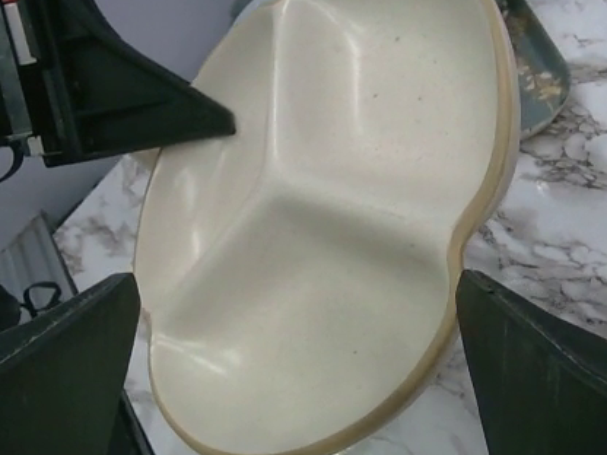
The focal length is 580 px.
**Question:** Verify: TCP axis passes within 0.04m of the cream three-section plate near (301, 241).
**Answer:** no

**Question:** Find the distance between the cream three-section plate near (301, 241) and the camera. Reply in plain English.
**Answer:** I'd estimate 0.224m.

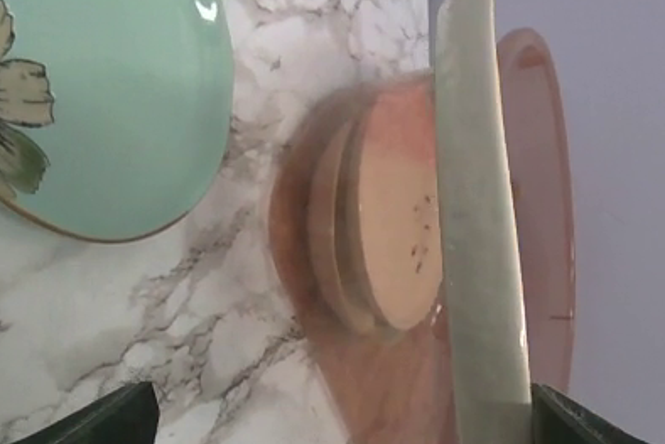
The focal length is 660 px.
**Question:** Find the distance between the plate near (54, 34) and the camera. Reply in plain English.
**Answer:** I'd estimate 0.300m.

